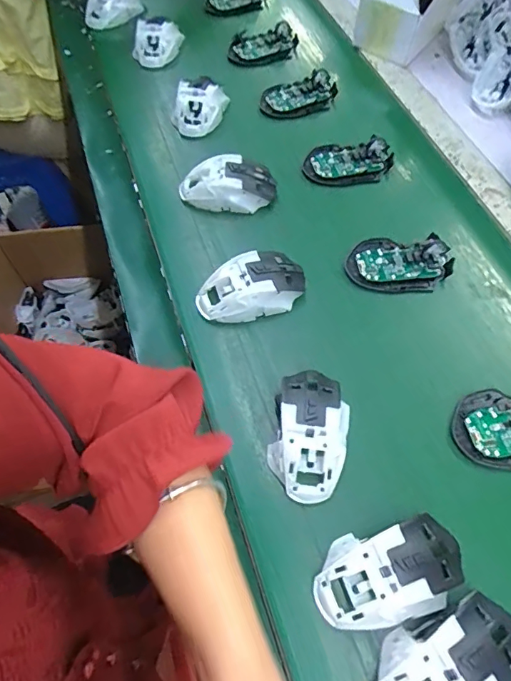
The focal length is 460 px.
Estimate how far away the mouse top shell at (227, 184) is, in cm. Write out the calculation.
Endpoints: (179, 185), (276, 191)
Physical size ≈ 11.9 cm
Size in the image = √((276 − 179)² + (191 − 185)²) = 97 px
Depth = focal length × physical size ÷ size in the image = 460 × 11.9 ÷ 97 = 56.4 cm
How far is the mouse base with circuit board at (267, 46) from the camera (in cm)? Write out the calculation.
Endpoints: (227, 57), (297, 36)
Physical size ≈ 11.6 cm
Size in the image = √((297 − 227)² + (57 − 36)²) = 73 px
Depth = focal length × physical size ÷ size in the image = 460 × 11.6 ÷ 73 = 73.1 cm
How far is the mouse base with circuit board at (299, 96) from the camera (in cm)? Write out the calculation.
Endpoints: (261, 112), (336, 82)
Physical size ≈ 11.6 cm
Size in the image = √((336 − 261)² + (112 − 82)²) = 81 px
Depth = focal length × physical size ÷ size in the image = 460 × 11.6 ÷ 81 = 65.9 cm
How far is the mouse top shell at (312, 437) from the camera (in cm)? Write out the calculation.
Endpoints: (320, 373), (298, 504)
Physical size ≈ 11.7 cm
Size in the image = √((320 − 298)² + (504 − 373)²) = 133 px
Depth = focal length × physical size ÷ size in the image = 460 × 11.7 ÷ 133 = 40.5 cm
